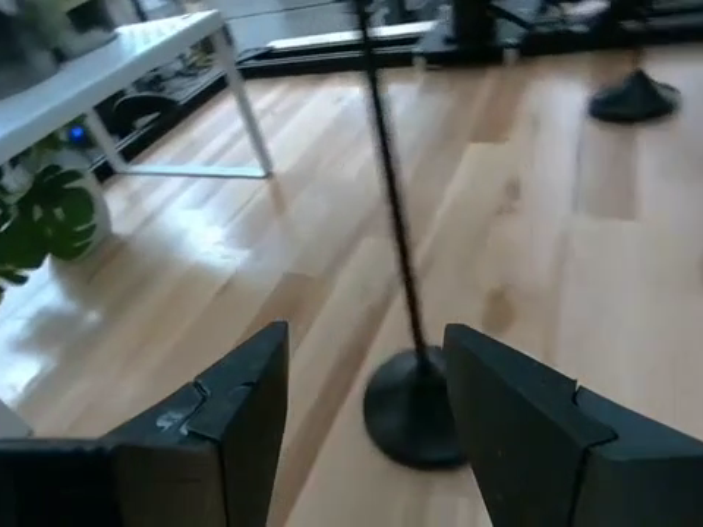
which is nearer, point (x=437, y=412) or point (x=289, y=139)
Tell me briefly. Point (x=437, y=412).
which is nearer, point (x=384, y=457) or point (x=425, y=84)
Tell me briefly. Point (x=384, y=457).
which is nearer, point (x=617, y=261) or point (x=180, y=97)
Tell me briefly. Point (x=617, y=261).
Give me the depth of point (x=378, y=479). A rough figure will do. Tell me briefly. Approximately 24 cm.
If you stretched a string from point (x=617, y=261) straight to point (x=180, y=97), how long would it be? A rough figure will do. Answer in a sentence. It comes to 64 cm.
Estimate, in the real 3D scene, the distance from point (x=378, y=479) to point (x=425, y=84). A rough figure will do. Tell me briefly. About 53 cm, straight-line.
